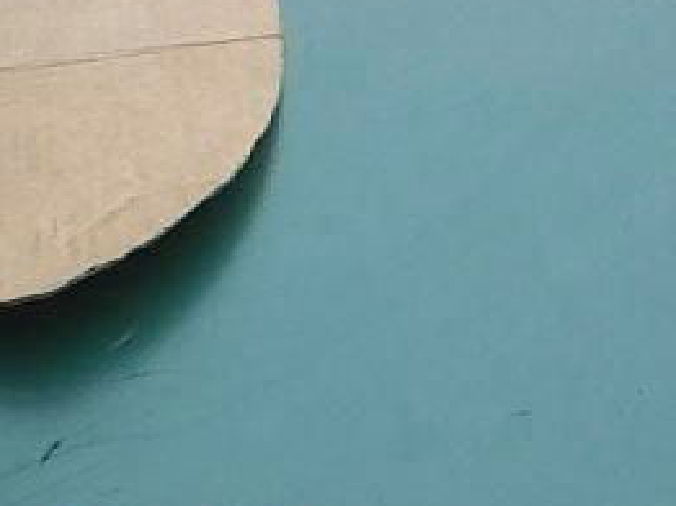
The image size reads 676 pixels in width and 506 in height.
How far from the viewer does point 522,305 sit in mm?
295

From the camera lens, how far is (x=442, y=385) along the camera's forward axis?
0.923ft

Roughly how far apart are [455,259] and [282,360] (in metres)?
0.05

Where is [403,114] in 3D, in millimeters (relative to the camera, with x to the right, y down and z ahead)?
(16, -34, 325)

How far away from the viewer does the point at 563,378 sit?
28.5 centimetres

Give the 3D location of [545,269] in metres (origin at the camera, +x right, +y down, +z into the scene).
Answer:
(0.047, 0.004, 0.301)

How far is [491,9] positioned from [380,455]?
13.6 centimetres

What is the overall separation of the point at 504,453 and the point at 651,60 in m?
0.12

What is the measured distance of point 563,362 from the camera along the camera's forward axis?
287 millimetres

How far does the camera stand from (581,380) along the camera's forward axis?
0.28 meters

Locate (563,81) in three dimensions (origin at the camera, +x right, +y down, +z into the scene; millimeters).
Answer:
(56, -43, 335)

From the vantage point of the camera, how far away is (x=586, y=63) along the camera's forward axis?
0.34 metres

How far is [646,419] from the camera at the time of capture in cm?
28.1

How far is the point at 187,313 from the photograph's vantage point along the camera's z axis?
0.934 ft

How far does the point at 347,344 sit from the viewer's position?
0.28 m

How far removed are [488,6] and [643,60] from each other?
0.04m

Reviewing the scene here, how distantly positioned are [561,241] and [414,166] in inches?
1.53

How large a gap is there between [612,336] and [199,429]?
94 mm
